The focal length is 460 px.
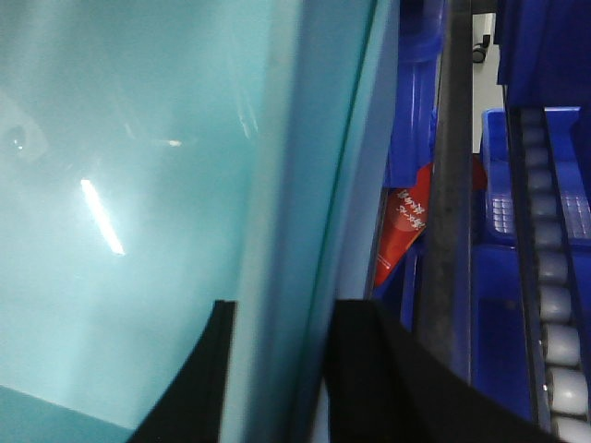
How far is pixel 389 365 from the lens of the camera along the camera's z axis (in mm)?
84

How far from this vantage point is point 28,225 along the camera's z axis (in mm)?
222

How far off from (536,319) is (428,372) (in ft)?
1.125

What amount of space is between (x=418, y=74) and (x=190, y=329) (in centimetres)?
29.8

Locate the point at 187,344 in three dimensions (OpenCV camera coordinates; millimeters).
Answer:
(-48, 61, 202)

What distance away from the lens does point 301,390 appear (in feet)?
0.306

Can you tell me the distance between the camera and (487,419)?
6.6cm

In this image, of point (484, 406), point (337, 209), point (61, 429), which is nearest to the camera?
point (484, 406)

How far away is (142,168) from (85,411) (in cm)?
11.4

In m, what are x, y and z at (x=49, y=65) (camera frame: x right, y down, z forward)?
(-0.117, -0.067, 0.219)

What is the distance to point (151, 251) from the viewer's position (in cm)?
20.7

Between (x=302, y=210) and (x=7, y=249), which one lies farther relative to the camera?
(x=7, y=249)

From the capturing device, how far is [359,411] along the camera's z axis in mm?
74

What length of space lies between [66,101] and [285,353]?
0.187 m

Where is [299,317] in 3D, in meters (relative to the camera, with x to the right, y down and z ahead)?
(0.001, 0.022, 0.090)

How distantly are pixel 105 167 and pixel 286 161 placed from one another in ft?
0.530

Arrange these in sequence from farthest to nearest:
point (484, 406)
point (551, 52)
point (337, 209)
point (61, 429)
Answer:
1. point (551, 52)
2. point (61, 429)
3. point (337, 209)
4. point (484, 406)

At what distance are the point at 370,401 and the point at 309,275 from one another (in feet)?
0.090

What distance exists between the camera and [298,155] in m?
0.082

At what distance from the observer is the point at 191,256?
0.668 ft

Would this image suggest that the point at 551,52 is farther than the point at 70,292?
Yes

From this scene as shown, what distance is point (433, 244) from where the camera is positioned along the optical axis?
39.5 cm

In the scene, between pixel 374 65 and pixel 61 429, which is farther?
pixel 61 429
